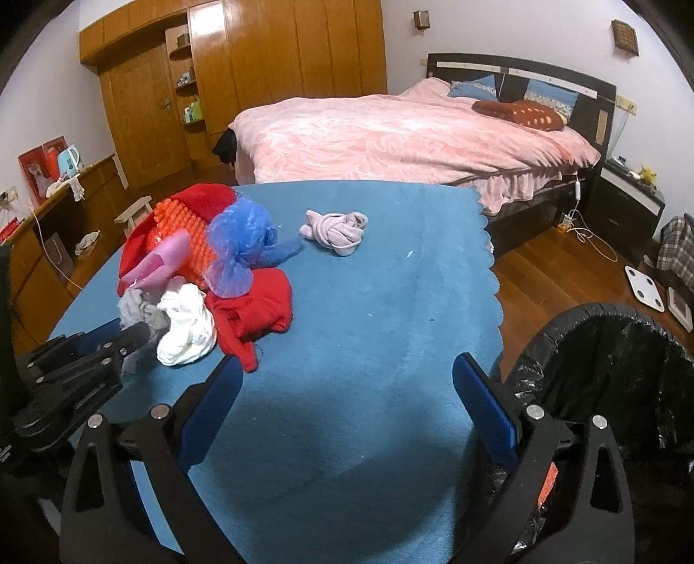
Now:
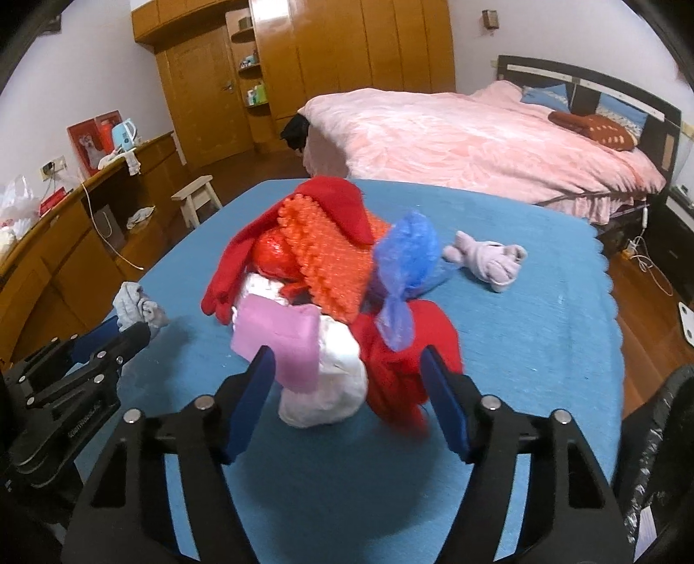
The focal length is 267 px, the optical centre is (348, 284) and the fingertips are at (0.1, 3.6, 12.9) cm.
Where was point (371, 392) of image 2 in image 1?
[217, 335]
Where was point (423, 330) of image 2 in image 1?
[256, 287]
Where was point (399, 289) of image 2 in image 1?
[225, 253]
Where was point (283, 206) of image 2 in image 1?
[157, 208]
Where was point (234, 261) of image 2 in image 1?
[130, 253]
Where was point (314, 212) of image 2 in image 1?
[180, 210]
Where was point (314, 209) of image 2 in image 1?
[181, 208]
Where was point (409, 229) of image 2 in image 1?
[229, 209]
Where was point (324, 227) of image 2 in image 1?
[187, 220]
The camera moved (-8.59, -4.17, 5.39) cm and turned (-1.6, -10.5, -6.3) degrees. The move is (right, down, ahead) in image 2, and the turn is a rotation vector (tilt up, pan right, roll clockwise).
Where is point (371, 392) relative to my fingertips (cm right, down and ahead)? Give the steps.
In image 1: (217, 335)
Lens distortion: too large to triangulate
Depth by eye: about 15.5 cm
Right of the camera: about 1.5 cm
Down from the camera: about 6.7 cm
Offset = (right, down, depth) - fingertips = (1.5, 6.7, 15.5) - (0.1, 3.6, 12.9) = (1.4, 3.1, 2.6) cm
Is that point where the fingertips would close? no
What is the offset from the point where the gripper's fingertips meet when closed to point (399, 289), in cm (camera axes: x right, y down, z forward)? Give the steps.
In image 1: (225, 253)
Lens distortion: too large to triangulate
Depth by eye: about 15.1 cm
Right of the camera = (x - centre x) * depth / focal length = (399 - 348) * 15.1 / 267 = 2.9 cm
Down from the camera = (y - centre y) * depth / focal length = (289 - 284) * 15.1 / 267 = 0.3 cm
Offset = (right, down, depth) - fingertips = (2.9, 0.3, 15.1) - (0.1, 3.6, 12.9) = (2.8, -3.3, 2.2) cm
Is that point where the fingertips would close? no
